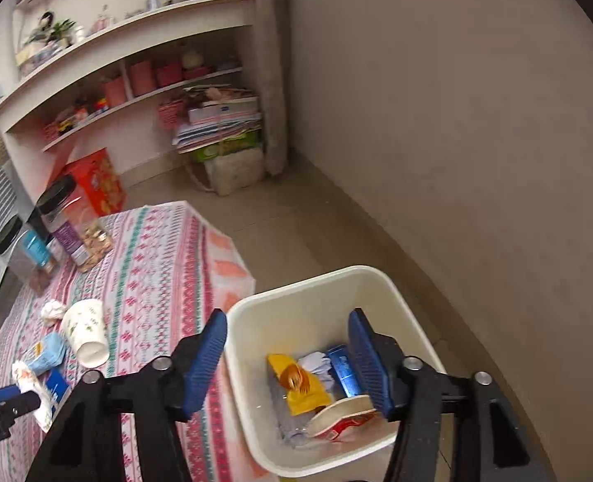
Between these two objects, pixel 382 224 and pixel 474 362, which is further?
pixel 382 224

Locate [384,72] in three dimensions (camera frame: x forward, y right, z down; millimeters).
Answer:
(438, 191, -366)

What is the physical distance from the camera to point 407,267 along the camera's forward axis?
59.3 cm

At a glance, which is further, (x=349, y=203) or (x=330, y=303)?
(x=349, y=203)

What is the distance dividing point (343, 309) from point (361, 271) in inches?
3.42

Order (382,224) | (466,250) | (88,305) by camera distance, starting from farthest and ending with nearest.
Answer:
(382,224) > (466,250) > (88,305)

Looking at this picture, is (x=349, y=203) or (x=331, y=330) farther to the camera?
(x=349, y=203)

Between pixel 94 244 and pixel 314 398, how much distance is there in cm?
48.6

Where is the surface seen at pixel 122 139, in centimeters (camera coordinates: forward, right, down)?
(96.0, -84.4, -51.0)

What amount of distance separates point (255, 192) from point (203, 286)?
0.659 metres

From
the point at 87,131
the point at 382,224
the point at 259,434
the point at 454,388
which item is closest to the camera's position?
the point at 454,388

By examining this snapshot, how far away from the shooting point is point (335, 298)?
1.189 feet

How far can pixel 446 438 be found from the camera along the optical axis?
13.07 inches

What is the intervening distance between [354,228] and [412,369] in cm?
73.0

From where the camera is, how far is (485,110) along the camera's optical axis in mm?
275

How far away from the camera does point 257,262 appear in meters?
0.707

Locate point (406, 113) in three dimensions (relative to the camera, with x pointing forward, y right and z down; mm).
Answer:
(442, 226, -263)

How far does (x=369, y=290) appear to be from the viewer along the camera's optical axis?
0.347 m

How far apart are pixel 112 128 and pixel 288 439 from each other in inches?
53.29

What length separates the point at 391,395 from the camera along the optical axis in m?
0.063

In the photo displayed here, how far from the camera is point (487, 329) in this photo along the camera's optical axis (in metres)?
0.378

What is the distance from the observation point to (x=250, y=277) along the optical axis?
18.27 inches

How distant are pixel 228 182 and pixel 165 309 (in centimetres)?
68.9
